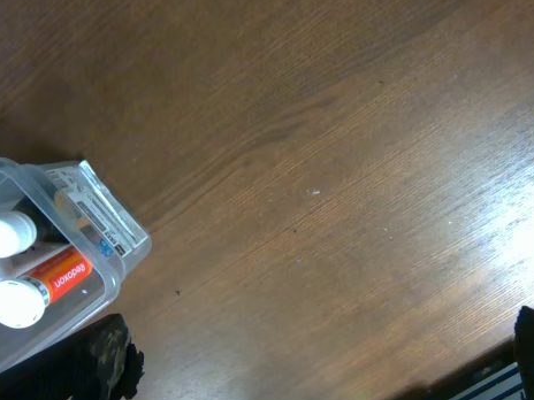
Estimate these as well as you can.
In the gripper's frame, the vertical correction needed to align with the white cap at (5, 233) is 5.6cm down.
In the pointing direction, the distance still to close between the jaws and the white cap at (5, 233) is 14.6cm.
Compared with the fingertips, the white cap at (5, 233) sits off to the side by 20.7cm to the left.
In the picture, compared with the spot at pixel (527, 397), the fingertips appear higher.
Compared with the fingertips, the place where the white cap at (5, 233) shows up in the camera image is higher.
